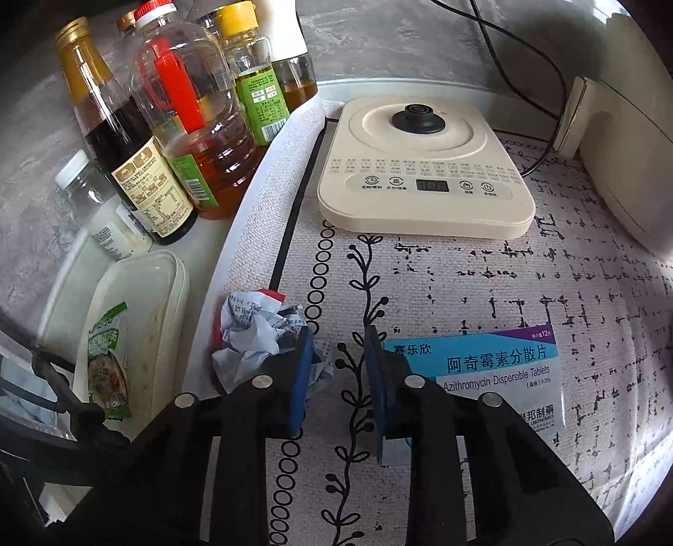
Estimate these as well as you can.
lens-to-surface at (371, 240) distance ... 19 cm
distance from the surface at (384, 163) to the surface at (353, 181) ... 3 cm
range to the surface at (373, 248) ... 18 cm
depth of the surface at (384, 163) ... 19 cm
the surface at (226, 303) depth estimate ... 14 cm
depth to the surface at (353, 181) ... 18 cm
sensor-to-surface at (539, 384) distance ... 9 cm
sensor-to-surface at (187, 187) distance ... 19 cm
